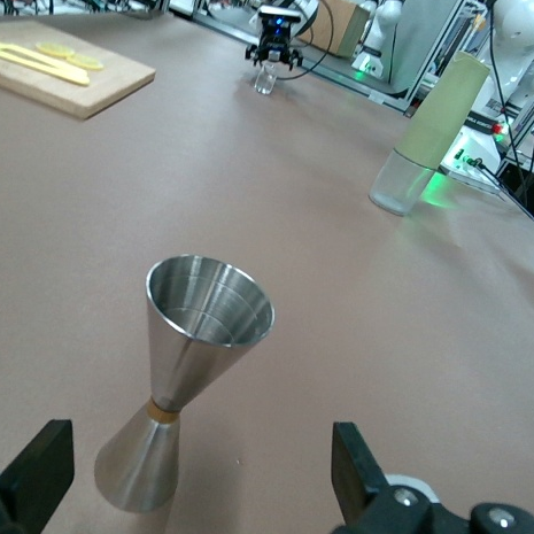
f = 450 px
Aiming the tool tip at the jigger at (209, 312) without moving forward requires 1 millimeter to the right and 41 millimeters up.
The fingertips would draw level with the jigger after a forward move of 16 millimeters.
